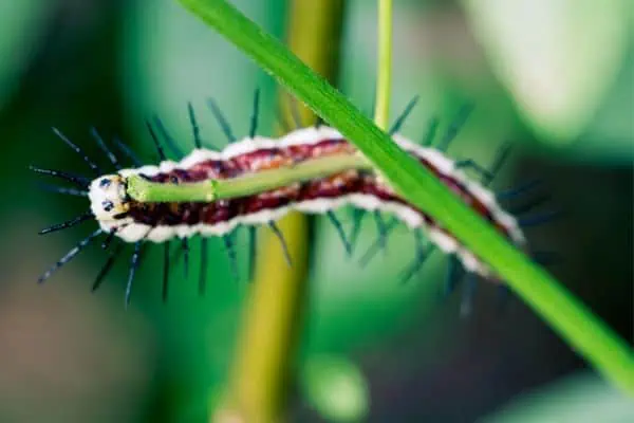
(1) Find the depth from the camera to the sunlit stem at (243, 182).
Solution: 11.6 centimeters.
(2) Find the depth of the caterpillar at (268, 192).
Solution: 13.0 centimeters.
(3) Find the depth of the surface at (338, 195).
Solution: 13.8 centimeters.
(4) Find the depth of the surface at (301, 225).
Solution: 14.5 centimeters.
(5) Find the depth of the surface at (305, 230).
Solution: 14.5 centimeters.
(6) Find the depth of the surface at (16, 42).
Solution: 18.1 centimeters.
